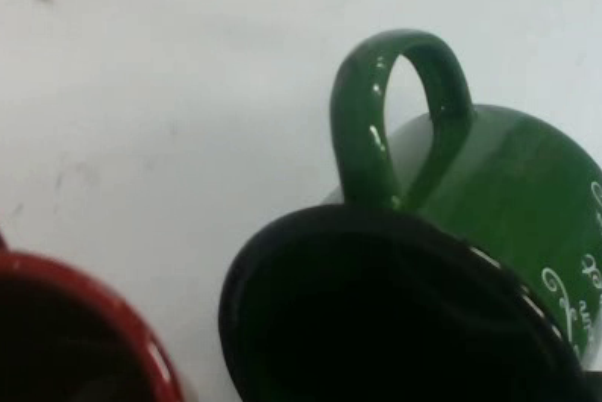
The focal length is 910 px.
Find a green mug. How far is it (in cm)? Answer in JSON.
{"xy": [419, 316], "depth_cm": 22.4}
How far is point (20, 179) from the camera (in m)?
0.312
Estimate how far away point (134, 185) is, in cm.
31.5
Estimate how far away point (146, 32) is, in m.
0.328
